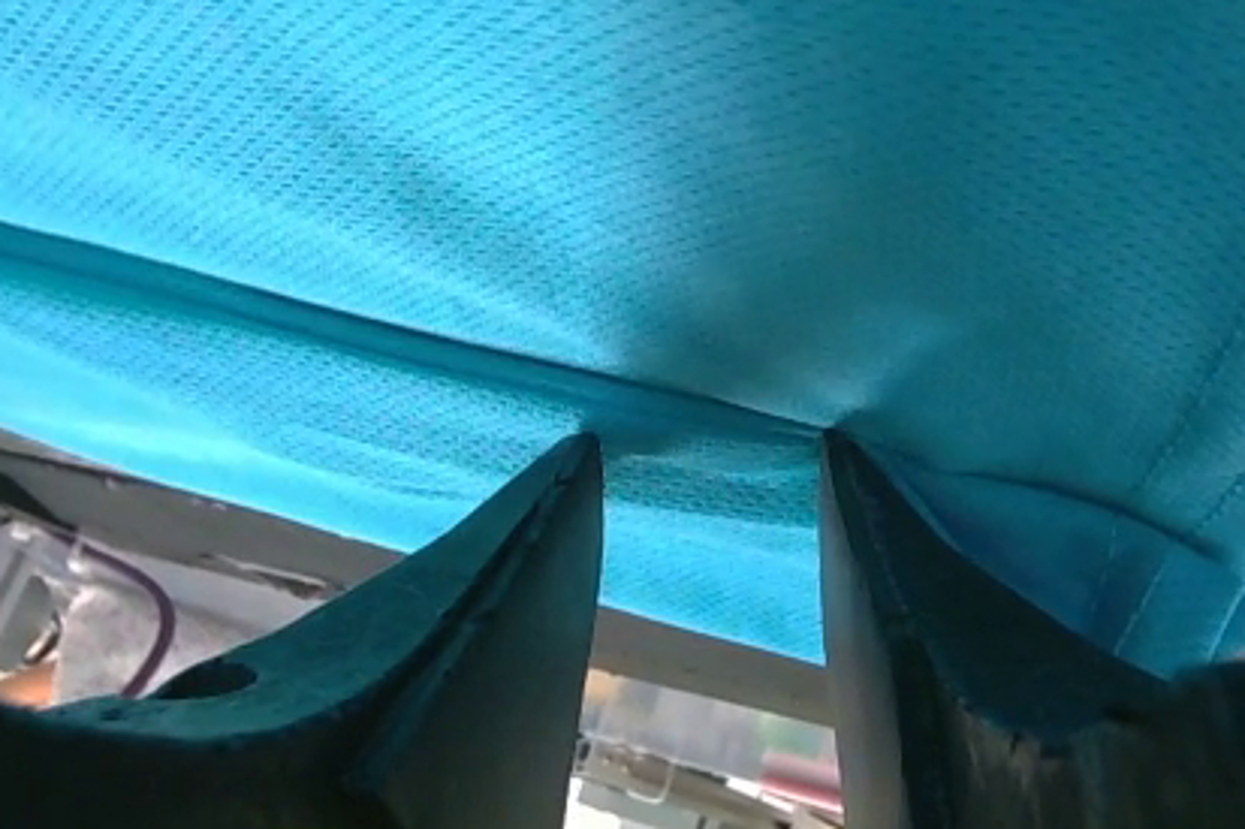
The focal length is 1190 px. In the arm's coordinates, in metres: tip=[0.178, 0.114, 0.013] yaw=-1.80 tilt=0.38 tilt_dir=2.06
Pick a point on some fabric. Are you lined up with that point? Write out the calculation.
Fabric: at (1083, 49)
Going straight down, the gripper lands at: (710, 454)
Error right in the image ≈ 0.026 m
Error up in the image ≈ 0.083 m
Image right, in the arm's axes = (cos(yaw), sin(yaw)) = (cos(-1.80), sin(-1.80)) = (-0.227, -0.974)
Image up, in the arm's axes = (-sin(yaw), cos(yaw)) = (0.974, -0.227)
Move = error right · image right + error up · image up = 0.026 · (-0.227, -0.974) + 0.083 · (0.974, -0.227) = (0.075, -0.044) m
Target = tip + move = (0.178, 0.114) + (0.075, -0.044) = (0.253, 0.070) m
Distance to move = √(0.075² + (-0.044)²) = 0.087 m
Lined up (within 0.02 m)? 0.087 ≥ 0.02, so no
